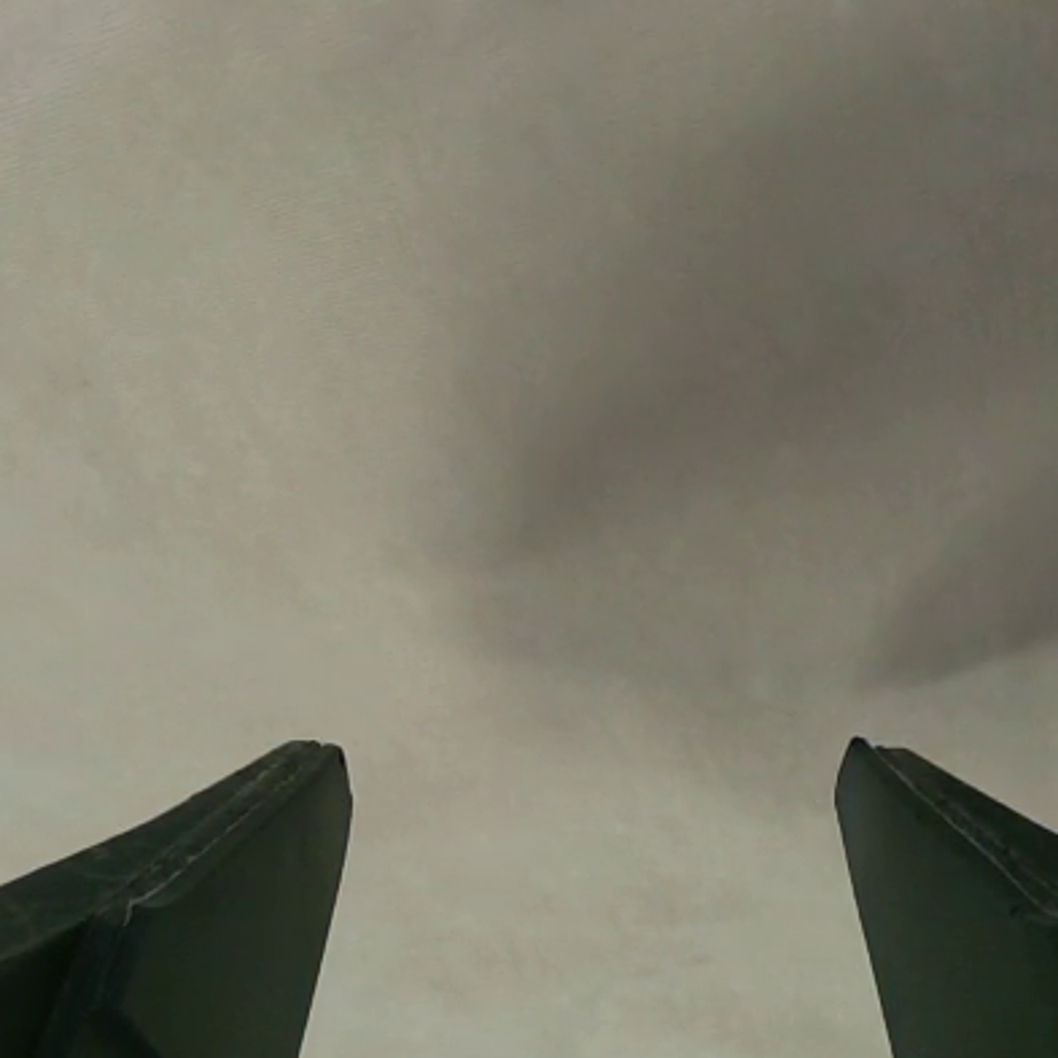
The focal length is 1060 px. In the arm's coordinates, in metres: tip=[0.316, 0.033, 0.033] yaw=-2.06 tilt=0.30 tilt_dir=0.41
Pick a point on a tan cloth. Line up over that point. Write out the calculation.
Tan cloth: pixel (574, 397)
Where the gripper would land: (619, 620)
Offset right in the image ≈ -0.008 m
Offset up in the image ≈ 0.039 m
Image right, in the arm's axes = (cos(yaw), sin(yaw)) = (cos(-2.06), sin(-2.06)) = (-0.470, -0.883)
Image up, in the arm's axes = (-sin(yaw), cos(yaw)) = (0.883, -0.470)
Move = offset right · image right + offset up · image up = -0.008 · (-0.470, -0.883) + 0.039 · (0.883, -0.470) = (0.038, -0.011) m
Goal = tip + move = (0.316, 0.033) + (0.038, -0.011) = (0.354, 0.022) m
Distance to move = √(0.038² + (-0.011)²) = 0.040 m
Lined up before moving (within 0.02 m)? 0.040 ≥ 0.02, so no
